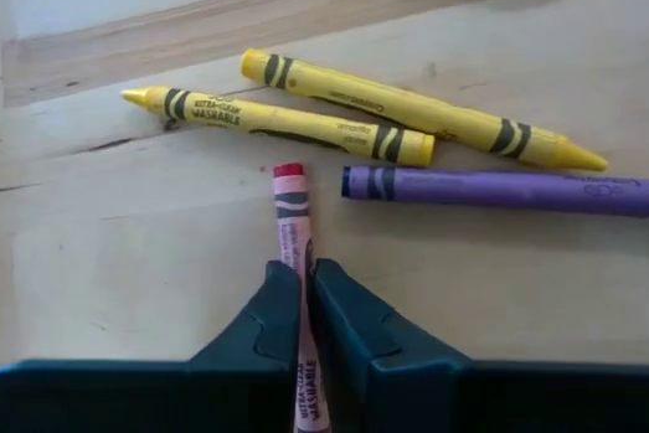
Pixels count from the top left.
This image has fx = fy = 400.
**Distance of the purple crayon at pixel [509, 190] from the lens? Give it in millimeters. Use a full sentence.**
From the lens, the purple crayon at pixel [509, 190] is about 83 millimeters away.

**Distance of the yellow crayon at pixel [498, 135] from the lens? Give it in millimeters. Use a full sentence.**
From the lens, the yellow crayon at pixel [498, 135] is about 85 millimeters away.

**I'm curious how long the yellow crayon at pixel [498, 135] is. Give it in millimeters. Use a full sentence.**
Based on the photo, the length of the yellow crayon at pixel [498, 135] is estimated at 84 millimeters.

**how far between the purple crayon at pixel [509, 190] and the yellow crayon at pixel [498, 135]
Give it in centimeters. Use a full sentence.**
The direct distance between the purple crayon at pixel [509, 190] and the yellow crayon at pixel [498, 135] works out to 1.2 centimeters.

